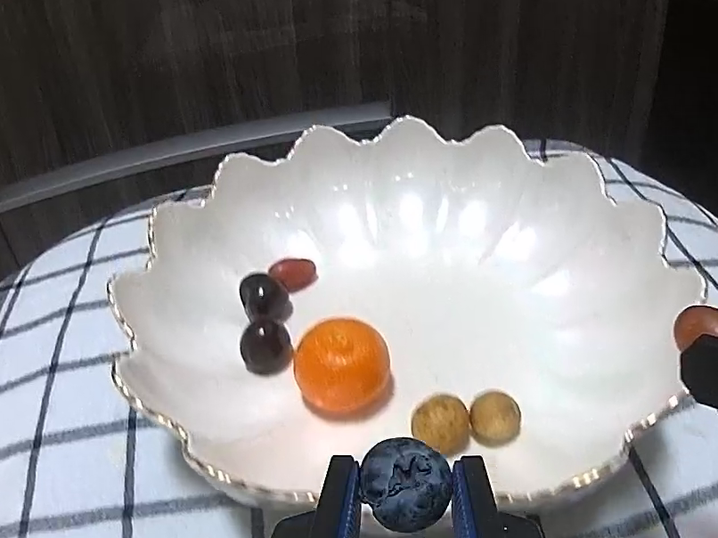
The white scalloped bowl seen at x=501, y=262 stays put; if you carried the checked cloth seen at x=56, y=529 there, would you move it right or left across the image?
right
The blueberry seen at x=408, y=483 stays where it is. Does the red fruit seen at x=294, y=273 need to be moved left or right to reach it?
right
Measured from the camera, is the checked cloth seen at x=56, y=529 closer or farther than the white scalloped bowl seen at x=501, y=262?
closer
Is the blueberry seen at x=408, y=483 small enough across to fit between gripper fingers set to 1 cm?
no
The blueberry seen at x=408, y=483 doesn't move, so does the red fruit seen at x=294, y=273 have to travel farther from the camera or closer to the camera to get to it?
closer
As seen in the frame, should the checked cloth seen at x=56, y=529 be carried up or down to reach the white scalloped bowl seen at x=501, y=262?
up
